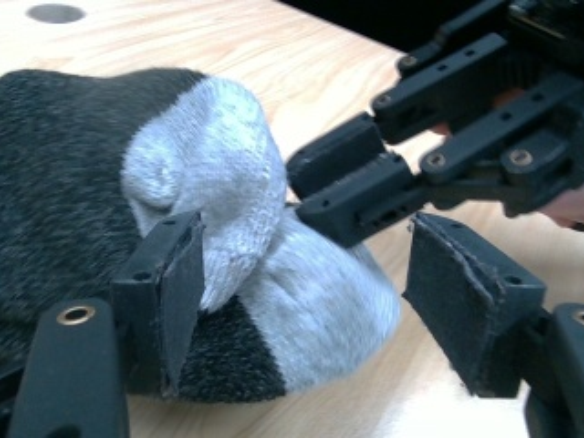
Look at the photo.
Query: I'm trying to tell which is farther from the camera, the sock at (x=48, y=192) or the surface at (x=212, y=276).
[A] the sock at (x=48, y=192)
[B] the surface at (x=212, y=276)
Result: A
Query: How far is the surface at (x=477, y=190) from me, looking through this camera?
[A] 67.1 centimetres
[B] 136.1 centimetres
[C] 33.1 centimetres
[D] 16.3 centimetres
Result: D
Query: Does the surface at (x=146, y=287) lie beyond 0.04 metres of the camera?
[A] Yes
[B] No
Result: A
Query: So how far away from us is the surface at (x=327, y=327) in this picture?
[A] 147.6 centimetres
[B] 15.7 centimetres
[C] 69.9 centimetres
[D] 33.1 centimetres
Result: B
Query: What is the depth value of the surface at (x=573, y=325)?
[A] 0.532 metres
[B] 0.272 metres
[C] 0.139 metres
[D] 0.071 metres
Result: D
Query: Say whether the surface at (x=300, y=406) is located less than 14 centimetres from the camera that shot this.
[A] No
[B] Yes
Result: A
